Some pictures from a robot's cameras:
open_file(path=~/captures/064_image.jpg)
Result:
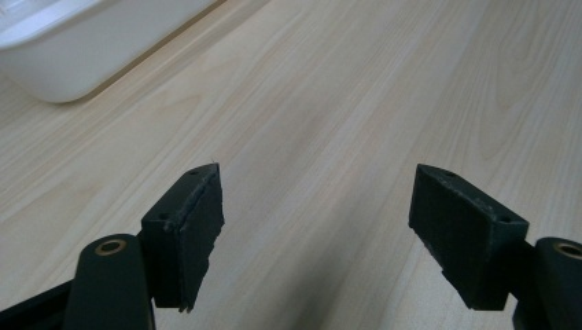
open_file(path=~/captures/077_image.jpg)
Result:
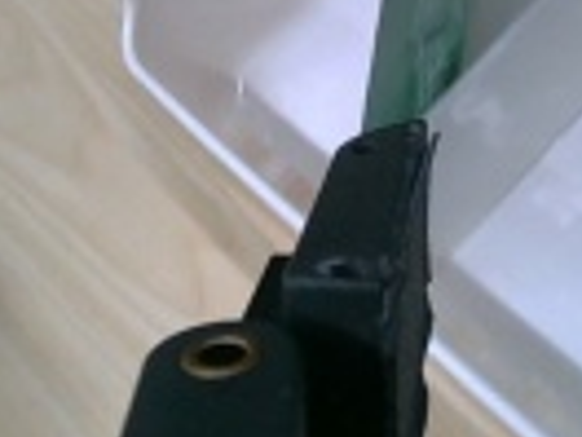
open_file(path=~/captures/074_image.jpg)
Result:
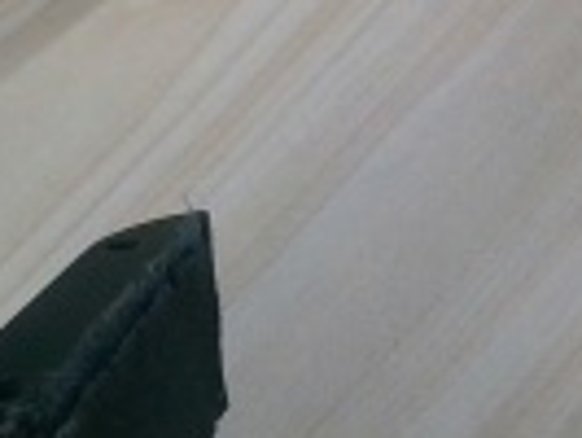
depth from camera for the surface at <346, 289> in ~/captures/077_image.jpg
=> Close to 7.4 cm.
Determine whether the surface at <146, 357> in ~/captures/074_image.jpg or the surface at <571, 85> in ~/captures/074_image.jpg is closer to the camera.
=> The surface at <146, 357> in ~/captures/074_image.jpg is nearer the lens.
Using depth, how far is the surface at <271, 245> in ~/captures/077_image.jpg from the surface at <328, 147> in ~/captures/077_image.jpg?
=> 3.6 cm
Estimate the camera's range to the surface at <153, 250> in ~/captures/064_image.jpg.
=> About 6.8 cm from the camera.
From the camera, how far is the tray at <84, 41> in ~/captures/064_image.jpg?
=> Approximately 16.3 cm.
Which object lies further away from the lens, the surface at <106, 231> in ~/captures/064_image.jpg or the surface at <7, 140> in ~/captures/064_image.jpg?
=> My answer is the surface at <7, 140> in ~/captures/064_image.jpg.
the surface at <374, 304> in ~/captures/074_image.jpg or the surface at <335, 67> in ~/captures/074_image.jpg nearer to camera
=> The closer one is the surface at <374, 304> in ~/captures/074_image.jpg.
